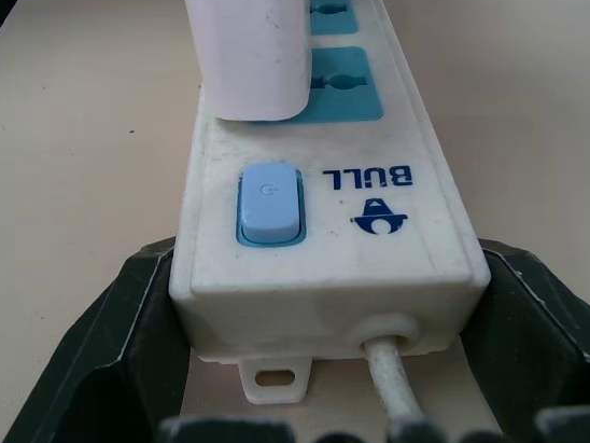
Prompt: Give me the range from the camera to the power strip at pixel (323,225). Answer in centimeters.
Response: 8.1 cm

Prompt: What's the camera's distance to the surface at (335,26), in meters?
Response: 0.130 m

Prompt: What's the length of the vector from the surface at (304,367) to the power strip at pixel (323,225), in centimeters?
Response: 3.2 cm

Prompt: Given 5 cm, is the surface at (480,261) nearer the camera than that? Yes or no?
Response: no

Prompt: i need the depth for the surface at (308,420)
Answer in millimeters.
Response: 98 mm

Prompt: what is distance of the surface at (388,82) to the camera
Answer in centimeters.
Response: 11.1 cm

